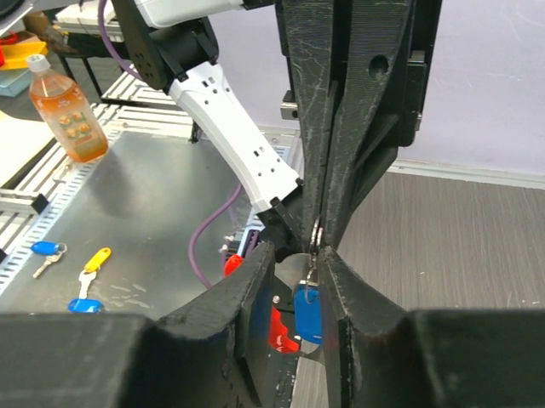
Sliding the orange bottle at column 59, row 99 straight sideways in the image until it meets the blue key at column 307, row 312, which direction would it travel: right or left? right
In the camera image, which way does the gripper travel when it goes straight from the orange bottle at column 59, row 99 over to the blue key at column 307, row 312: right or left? right
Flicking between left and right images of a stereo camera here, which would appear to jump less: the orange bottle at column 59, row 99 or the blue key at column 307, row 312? the orange bottle
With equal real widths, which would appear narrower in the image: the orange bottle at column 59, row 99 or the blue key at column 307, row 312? the orange bottle
